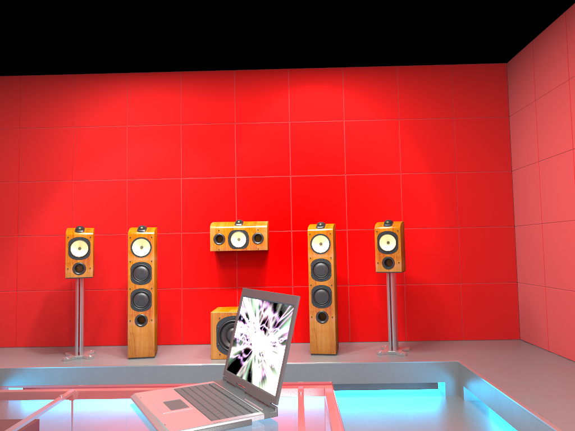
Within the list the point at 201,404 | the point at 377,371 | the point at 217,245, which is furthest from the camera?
the point at 217,245

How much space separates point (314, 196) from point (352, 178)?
390 mm

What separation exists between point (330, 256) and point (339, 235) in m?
0.58

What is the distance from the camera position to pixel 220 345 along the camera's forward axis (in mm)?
3837

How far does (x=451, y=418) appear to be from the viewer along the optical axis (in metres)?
3.14

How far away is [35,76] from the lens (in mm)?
4642

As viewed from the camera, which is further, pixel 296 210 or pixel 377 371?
pixel 296 210

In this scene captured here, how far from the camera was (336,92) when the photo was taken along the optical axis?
4574 mm

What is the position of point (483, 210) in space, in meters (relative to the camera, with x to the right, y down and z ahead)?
(1.76, -0.04, 4.48)

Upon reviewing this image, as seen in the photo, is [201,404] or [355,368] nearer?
[201,404]

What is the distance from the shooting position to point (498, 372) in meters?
3.27

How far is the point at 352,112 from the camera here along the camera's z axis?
4.56 m

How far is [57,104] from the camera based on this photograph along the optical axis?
4.62 metres

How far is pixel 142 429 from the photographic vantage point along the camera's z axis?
1.13 metres

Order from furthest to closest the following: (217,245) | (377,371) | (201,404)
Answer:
(217,245)
(377,371)
(201,404)

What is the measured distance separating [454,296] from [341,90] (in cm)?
212

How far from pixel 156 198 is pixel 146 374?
1.60 metres

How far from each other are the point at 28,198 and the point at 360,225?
3.04m

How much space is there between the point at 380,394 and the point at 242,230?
172cm

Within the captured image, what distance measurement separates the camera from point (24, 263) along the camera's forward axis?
4.53 metres

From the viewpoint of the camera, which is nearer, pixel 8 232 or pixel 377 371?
pixel 377 371

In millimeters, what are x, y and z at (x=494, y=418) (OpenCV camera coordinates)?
(1303, 1278, 3136)

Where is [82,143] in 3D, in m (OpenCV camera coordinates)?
(-1.89, -0.66, 4.59)
